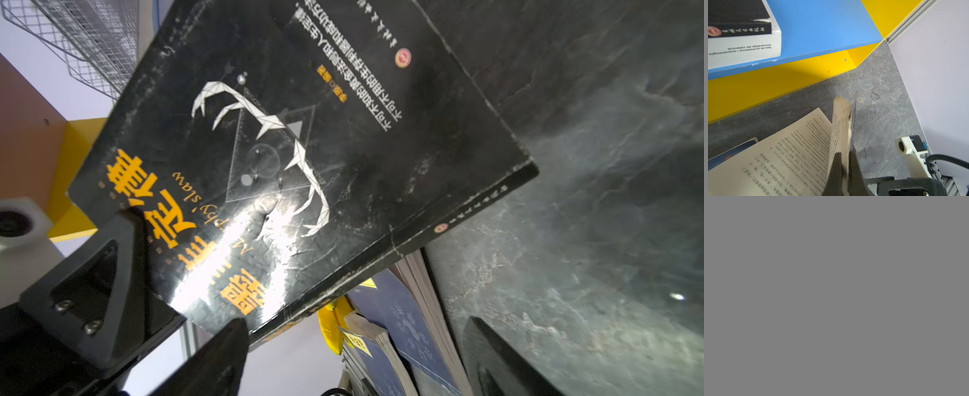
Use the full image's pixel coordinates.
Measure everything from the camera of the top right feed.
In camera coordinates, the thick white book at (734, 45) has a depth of 10 cm.
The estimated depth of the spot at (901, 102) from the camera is 48 cm.
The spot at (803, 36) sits 18 cm from the camera.
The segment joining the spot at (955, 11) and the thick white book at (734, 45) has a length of 71 cm.
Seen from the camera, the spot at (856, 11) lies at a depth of 27 cm.
